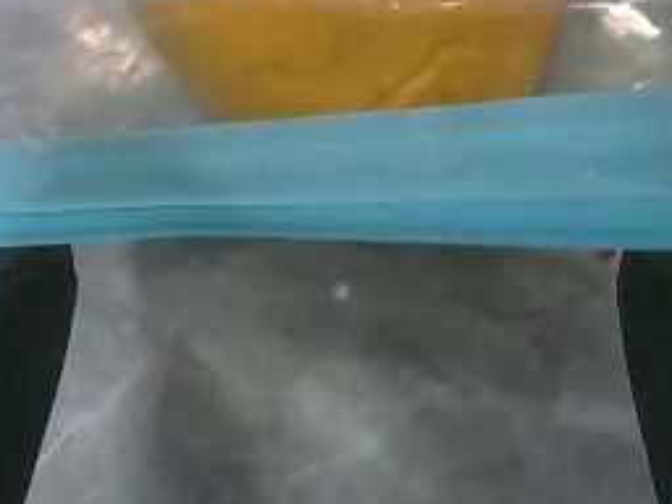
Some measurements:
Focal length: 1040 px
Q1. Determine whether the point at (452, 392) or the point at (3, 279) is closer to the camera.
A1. the point at (3, 279)

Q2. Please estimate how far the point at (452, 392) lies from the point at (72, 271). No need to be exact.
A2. 61 millimetres

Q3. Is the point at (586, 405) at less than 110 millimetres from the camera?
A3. no

